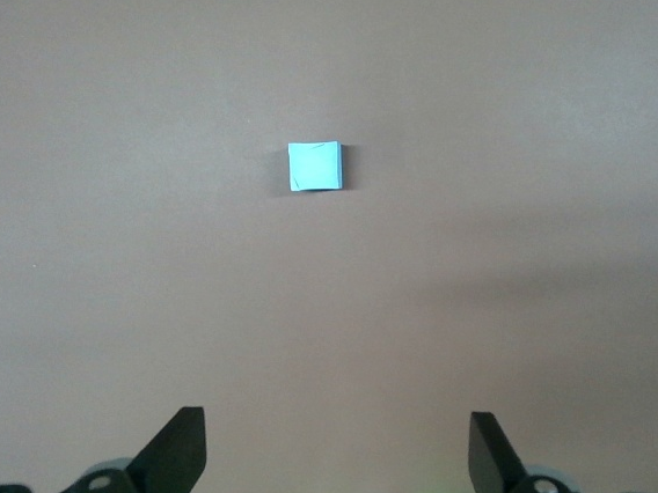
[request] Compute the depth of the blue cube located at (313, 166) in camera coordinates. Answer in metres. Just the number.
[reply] 0.564
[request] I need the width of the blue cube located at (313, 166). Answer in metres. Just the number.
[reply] 0.067
